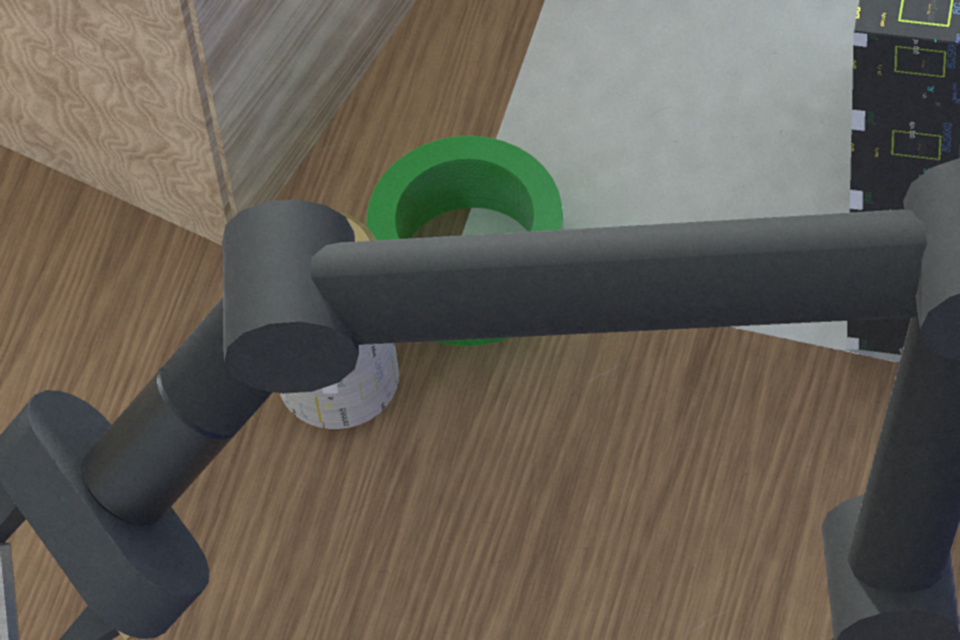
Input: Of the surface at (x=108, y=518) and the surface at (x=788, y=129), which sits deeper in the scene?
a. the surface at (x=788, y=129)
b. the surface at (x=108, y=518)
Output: a. the surface at (x=788, y=129)
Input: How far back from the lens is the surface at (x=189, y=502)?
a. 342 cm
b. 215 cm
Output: b. 215 cm
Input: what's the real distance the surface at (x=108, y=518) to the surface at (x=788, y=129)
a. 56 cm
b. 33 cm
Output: a. 56 cm
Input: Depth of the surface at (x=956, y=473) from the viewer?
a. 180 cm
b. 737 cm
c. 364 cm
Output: a. 180 cm
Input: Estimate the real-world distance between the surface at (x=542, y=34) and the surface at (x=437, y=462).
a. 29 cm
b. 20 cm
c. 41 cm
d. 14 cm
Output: a. 29 cm
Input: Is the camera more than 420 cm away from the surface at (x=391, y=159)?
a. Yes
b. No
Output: b. No
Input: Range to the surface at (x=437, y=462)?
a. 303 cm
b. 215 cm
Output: b. 215 cm
